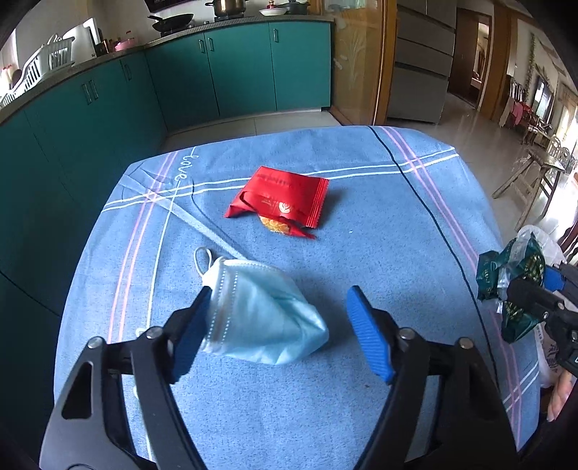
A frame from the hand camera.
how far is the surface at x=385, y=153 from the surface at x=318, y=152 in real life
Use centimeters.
Roughly 9.7 cm in a straight line.

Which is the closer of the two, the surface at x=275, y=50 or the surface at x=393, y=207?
I'd say the surface at x=393, y=207.

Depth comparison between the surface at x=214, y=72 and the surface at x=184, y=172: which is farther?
Probably the surface at x=214, y=72.

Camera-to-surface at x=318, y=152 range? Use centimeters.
Somewhere near 28.4 cm.

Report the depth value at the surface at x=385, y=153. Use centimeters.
27.5 cm.

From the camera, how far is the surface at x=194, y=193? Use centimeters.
Depth: 24.7 cm.

